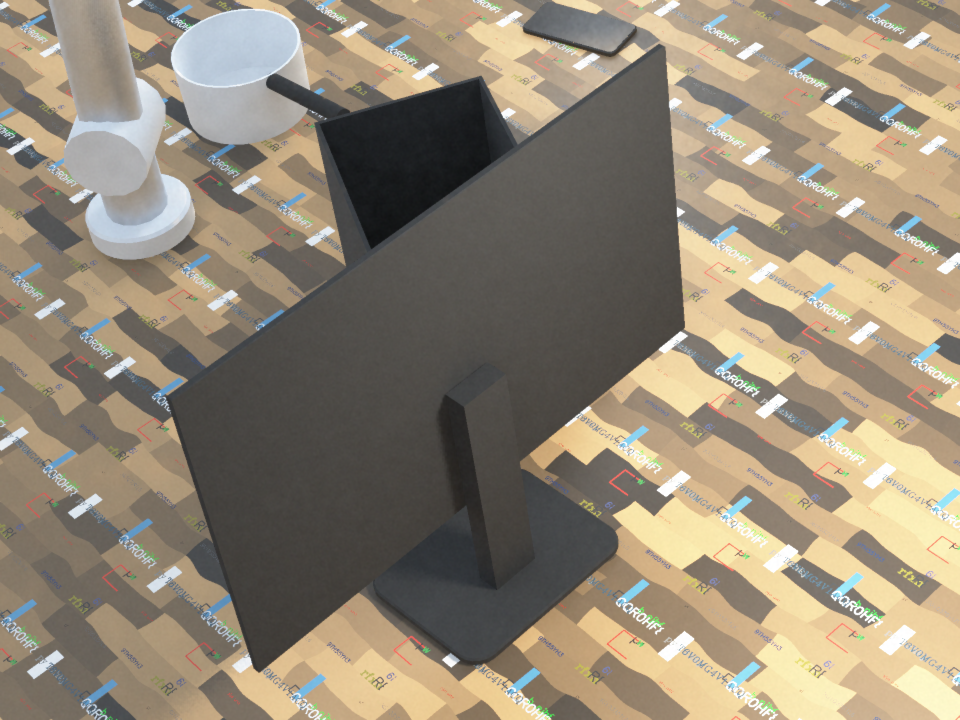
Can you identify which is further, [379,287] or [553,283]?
[553,283]

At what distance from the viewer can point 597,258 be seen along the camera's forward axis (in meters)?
2.016

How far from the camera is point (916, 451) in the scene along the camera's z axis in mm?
2191

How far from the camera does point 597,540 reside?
214.4 centimetres

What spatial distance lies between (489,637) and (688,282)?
0.556 m

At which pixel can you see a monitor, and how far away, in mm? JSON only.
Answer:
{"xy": [446, 391], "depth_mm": 1940}

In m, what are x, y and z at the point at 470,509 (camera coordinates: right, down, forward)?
(-0.009, 0.147, 2.047)

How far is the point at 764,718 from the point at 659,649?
131mm

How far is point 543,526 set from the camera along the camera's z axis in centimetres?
216.6

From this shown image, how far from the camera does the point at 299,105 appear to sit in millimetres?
2716

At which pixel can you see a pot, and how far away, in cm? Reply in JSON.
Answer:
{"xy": [241, 60], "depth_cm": 280.9}

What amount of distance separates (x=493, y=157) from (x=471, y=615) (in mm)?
603

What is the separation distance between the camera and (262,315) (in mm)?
2465

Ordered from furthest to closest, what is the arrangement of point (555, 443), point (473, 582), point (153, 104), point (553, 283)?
point (153, 104)
point (555, 443)
point (473, 582)
point (553, 283)

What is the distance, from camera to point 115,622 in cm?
215.6

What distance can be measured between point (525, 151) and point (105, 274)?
860mm

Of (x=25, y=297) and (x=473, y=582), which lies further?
(x=25, y=297)

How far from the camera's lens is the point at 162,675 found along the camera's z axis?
2.099 meters

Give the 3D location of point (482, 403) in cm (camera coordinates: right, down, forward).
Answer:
(0.2, 4.1, 194.3)
